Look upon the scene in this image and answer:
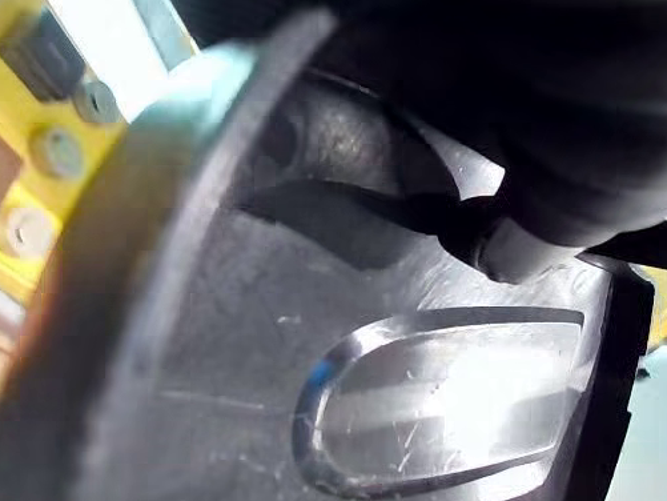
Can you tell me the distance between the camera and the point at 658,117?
0.047 meters

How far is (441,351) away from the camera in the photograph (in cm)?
12.8

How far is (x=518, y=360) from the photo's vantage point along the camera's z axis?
0.149 metres

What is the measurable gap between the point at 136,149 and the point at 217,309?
7.2 cm

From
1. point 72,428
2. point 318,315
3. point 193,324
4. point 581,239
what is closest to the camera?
point 72,428

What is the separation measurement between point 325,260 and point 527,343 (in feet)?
0.336

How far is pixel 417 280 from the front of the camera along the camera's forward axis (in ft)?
0.356

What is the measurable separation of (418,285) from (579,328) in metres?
0.108

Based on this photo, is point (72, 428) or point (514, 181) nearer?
point (72, 428)

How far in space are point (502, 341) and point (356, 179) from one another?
0.092 meters

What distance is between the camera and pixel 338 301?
95 millimetres

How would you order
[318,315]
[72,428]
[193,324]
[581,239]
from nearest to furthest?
[72,428] → [581,239] → [318,315] → [193,324]

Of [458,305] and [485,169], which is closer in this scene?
[485,169]

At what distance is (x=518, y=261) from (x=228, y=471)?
0.352 ft

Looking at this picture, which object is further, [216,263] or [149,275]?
[216,263]

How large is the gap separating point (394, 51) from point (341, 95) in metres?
0.015

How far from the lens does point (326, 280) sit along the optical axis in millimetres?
91

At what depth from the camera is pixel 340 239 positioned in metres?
0.089

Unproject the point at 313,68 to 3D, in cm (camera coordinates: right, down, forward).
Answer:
(-0.3, -2.9, 7.2)

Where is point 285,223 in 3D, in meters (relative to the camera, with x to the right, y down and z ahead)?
(-0.009, -0.005, 0.082)

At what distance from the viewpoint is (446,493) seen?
5.28 inches

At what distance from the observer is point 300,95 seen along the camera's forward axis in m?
0.074

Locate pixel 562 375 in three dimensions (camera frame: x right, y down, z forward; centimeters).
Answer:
(10.1, 5.5, 17.1)
